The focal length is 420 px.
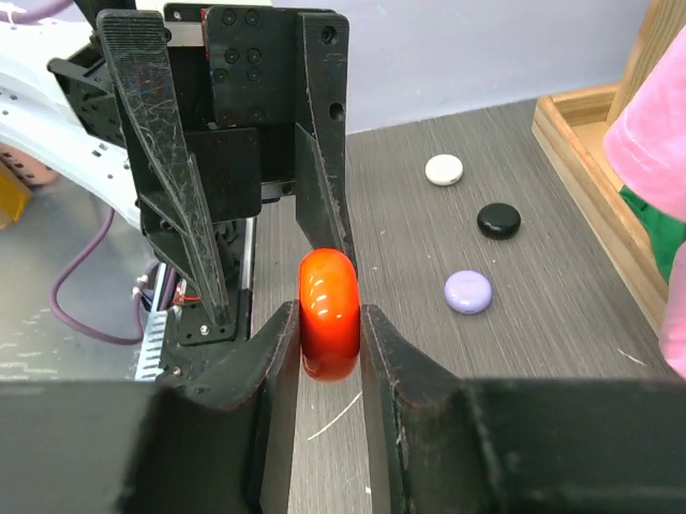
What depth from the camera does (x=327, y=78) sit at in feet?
0.60

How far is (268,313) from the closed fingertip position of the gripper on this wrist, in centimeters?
35.3

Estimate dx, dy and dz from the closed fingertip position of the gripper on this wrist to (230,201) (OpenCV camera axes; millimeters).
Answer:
(-53, -49, 68)

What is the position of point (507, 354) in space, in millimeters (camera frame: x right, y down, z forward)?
(166, 91, 409)

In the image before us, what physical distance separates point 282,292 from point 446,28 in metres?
0.46

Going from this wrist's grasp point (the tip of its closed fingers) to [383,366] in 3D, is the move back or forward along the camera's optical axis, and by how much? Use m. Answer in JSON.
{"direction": "back", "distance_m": 0.062}

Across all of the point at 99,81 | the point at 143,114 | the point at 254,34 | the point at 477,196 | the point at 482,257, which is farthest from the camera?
the point at 477,196

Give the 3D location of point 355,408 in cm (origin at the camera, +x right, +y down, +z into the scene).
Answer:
(1.7, 14.1, 40.5)

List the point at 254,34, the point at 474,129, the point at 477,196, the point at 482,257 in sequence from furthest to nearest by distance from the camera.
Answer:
the point at 474,129, the point at 477,196, the point at 482,257, the point at 254,34

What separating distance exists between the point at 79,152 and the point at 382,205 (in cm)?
34.8

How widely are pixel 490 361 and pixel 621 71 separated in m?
0.58

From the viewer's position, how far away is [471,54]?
64.4 cm

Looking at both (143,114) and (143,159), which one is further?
(143,159)

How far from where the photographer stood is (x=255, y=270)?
534mm

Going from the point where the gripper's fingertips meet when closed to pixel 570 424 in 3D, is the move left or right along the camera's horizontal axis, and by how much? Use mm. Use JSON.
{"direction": "right", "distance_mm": 20}

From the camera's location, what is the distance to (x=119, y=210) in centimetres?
42.0

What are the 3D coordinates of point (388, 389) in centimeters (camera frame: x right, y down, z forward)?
(0.9, 2.2, 7.4)

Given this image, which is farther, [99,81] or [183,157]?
[99,81]

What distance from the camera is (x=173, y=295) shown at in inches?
21.00

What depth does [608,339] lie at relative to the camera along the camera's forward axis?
0.40 meters

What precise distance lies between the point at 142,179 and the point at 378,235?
1.220 ft

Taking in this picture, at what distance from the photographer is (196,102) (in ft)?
0.64

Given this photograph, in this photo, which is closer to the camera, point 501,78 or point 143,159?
point 143,159

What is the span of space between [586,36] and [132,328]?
0.77 metres

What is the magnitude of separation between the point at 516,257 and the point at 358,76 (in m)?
0.38

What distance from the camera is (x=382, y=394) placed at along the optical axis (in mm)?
78

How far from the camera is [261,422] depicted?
0.07 m
